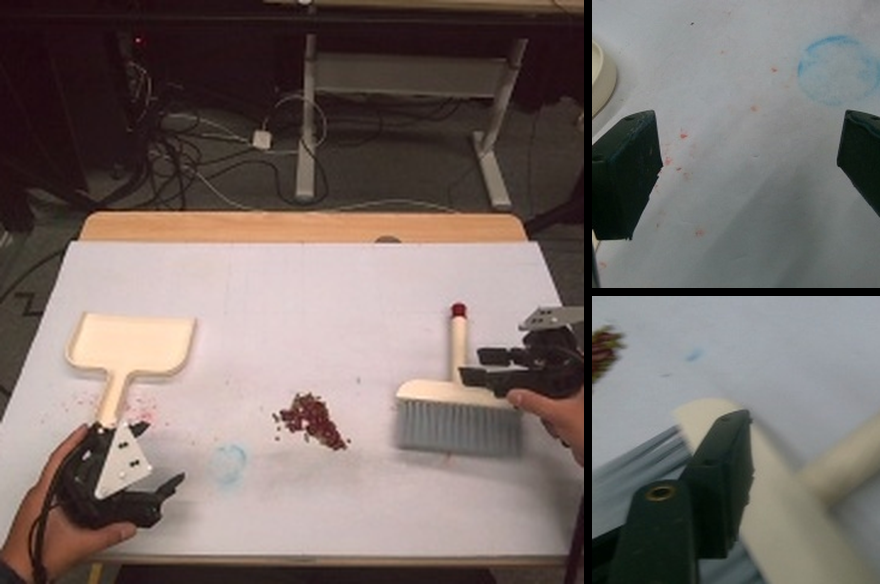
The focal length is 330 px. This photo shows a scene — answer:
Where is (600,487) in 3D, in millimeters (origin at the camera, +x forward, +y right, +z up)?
(202, -74, -26)

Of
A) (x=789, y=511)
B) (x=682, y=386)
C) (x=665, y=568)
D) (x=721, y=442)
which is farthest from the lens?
(x=682, y=386)

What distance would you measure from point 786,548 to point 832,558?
1.8 centimetres

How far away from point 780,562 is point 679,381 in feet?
0.450

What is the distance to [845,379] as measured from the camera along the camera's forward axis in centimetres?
18.1

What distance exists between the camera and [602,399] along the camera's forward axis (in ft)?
0.775

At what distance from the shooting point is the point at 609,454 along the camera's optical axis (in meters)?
0.212

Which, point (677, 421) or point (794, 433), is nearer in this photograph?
point (794, 433)

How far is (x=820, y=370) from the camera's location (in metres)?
0.189

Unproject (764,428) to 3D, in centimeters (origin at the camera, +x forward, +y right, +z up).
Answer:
(18.4, 1.6, 0.6)

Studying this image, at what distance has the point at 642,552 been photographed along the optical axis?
5.8 cm

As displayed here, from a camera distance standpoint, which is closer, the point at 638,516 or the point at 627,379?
the point at 638,516

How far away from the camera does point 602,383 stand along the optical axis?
0.245 m

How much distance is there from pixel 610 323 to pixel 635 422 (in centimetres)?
10.6

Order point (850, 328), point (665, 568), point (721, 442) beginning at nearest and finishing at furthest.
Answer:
1. point (665, 568)
2. point (721, 442)
3. point (850, 328)

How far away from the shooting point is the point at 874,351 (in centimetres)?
18.3

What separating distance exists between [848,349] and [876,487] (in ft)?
0.289

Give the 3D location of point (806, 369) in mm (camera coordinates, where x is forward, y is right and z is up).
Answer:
(193, 42, 42)

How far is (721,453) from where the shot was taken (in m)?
0.079

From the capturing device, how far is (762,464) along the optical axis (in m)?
0.150

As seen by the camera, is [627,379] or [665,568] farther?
[627,379]

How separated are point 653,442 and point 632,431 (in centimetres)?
1.9

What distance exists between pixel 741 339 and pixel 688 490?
17.0 cm
